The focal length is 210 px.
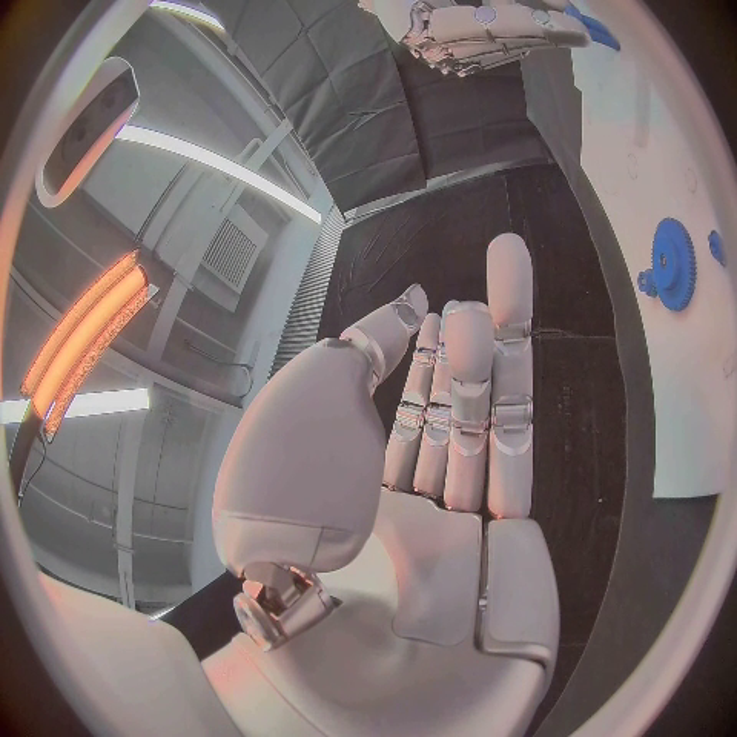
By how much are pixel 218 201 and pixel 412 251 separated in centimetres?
149.7

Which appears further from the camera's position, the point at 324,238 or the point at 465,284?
the point at 324,238

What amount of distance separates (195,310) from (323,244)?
1.10 metres

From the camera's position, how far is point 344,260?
3.903ft

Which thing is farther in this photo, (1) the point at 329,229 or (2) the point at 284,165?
(2) the point at 284,165

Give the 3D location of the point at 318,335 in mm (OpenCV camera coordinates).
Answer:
(-292, -153, 1101)

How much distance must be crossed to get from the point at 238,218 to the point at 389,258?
1477 mm

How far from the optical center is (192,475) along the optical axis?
46.06 inches

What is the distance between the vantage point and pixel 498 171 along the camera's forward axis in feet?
2.57

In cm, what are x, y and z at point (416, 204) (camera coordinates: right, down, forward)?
(24.9, -74.3, 101.1)

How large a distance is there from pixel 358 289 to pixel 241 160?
1607 millimetres

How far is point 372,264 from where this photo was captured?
3.407 ft

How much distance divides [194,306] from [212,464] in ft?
3.25

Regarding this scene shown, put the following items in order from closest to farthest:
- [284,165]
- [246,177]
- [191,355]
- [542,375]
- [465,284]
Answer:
1. [542,375]
2. [465,284]
3. [246,177]
4. [191,355]
5. [284,165]

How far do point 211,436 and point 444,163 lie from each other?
2137 mm

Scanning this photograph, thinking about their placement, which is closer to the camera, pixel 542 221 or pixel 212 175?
pixel 542 221

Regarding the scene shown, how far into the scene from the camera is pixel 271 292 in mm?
1694

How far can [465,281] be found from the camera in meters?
0.74

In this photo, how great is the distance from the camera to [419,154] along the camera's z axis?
866mm

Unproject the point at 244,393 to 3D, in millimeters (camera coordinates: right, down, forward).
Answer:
(-935, 137, 1355)

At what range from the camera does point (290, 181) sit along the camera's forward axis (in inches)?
76.42

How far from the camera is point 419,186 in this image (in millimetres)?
1017

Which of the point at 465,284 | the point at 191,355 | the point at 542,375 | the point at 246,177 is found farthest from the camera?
the point at 191,355
